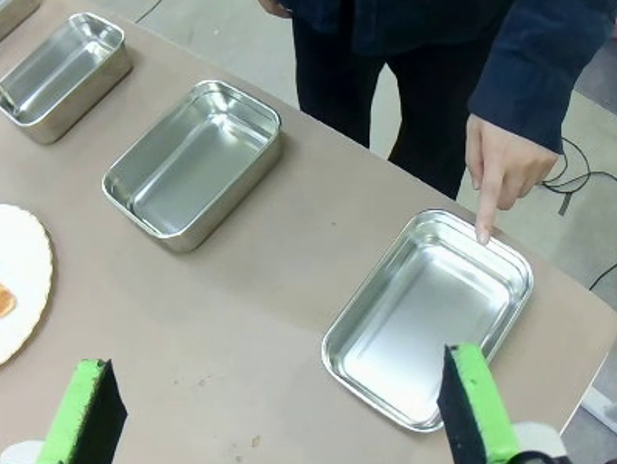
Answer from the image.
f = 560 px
[INFO] closest between the spot at column 300, row 42 and the spot at column 327, row 293: The spot at column 327, row 293.
[INFO] line length the spot at column 512, row 392 to the spot at column 306, row 220: 27cm.
[INFO] true distance the spot at column 294, row 300 to the spot at column 466, row 54: 47cm.
[INFO] camera-nearest of the spot at column 306, row 220 and the spot at column 512, row 392: The spot at column 512, row 392.
[INFO] the spot at column 327, row 293 → the spot at column 300, row 42 length: 52cm.
[INFO] the spot at column 384, row 325 depth value: 52cm.
[INFO] sensor-to-spot at column 294, row 300 distance: 54cm.
